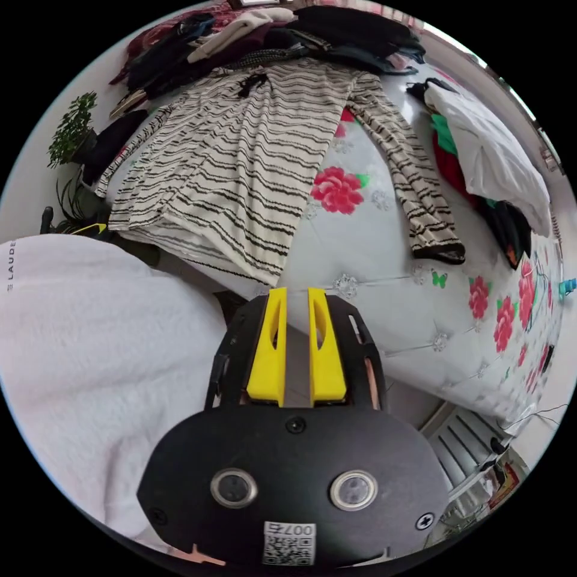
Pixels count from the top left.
1. Camera-to-spot at (205, 234) range?
about 8.1 in
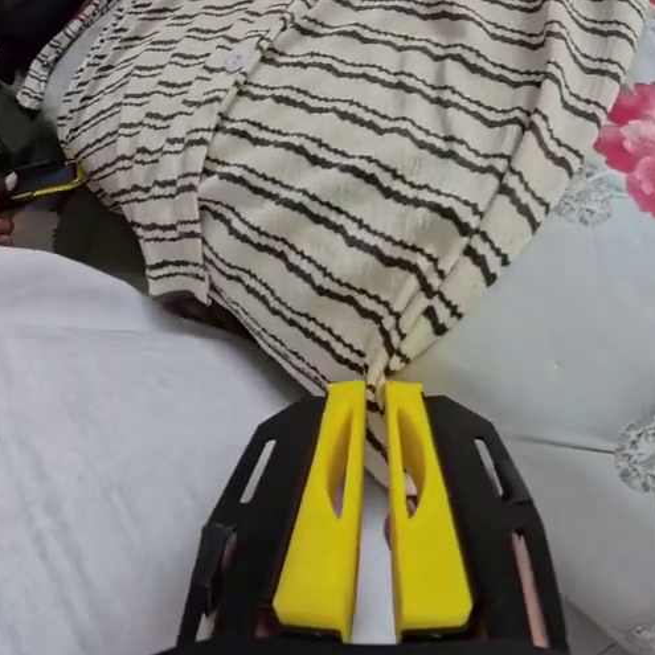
2. Camera-to-spot at (216, 256) range?
about 7.9 in
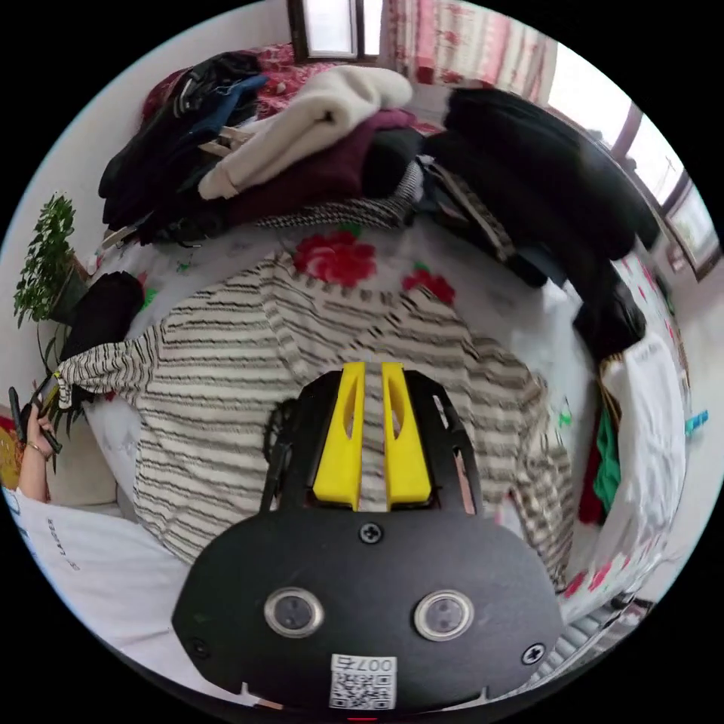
3. Camera-to-spot at (343, 477) range?
about 2.5 in
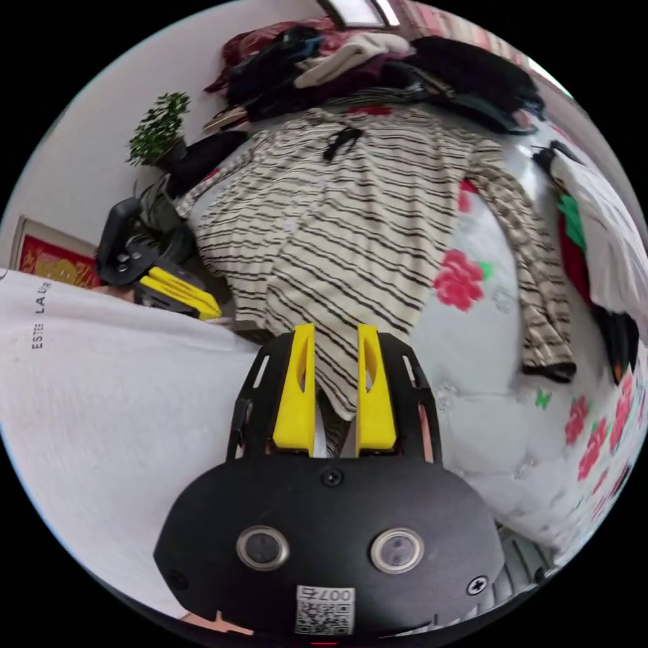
4. Camera-to-spot at (166, 229) range?
about 35.5 in
